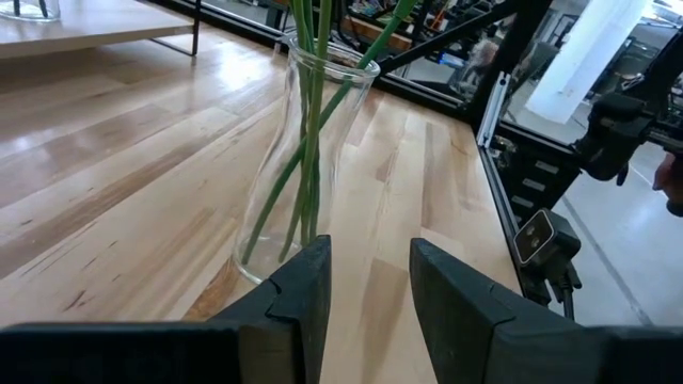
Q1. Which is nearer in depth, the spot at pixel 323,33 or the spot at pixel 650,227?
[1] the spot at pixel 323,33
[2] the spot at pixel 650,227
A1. 1

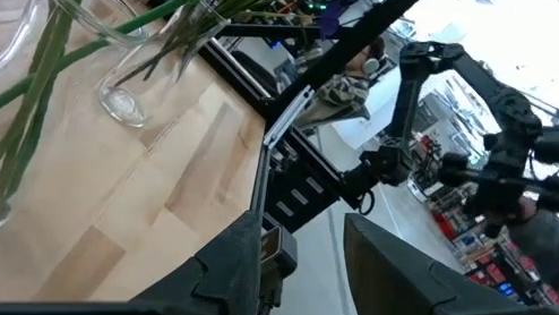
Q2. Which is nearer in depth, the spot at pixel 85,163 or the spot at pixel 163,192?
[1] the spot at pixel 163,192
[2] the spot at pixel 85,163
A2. 2

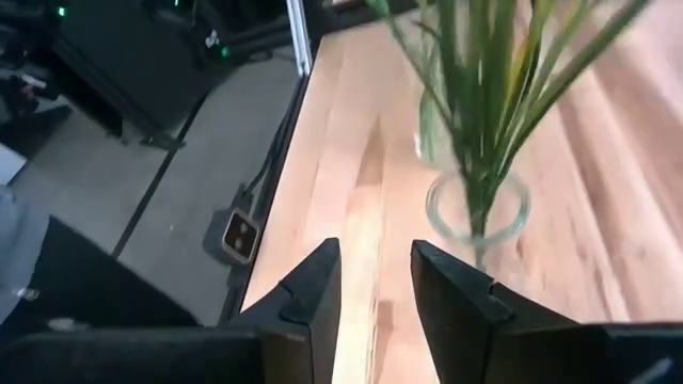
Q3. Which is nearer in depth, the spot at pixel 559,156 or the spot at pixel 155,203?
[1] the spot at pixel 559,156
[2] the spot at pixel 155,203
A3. 1

